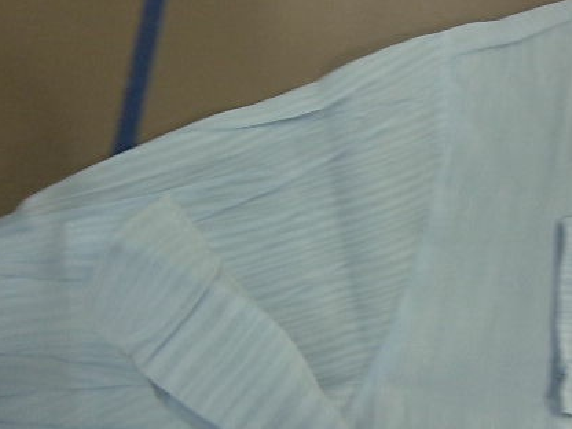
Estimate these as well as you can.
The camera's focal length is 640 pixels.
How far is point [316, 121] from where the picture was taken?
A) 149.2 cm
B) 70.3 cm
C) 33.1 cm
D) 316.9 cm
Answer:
C
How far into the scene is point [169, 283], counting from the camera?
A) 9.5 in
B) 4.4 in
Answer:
A
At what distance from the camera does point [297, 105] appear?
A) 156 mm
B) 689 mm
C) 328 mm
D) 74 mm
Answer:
C
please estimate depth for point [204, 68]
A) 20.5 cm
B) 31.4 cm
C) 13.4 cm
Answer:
B
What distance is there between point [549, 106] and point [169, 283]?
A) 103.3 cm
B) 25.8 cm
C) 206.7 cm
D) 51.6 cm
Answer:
B
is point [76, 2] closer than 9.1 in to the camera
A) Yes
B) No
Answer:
B
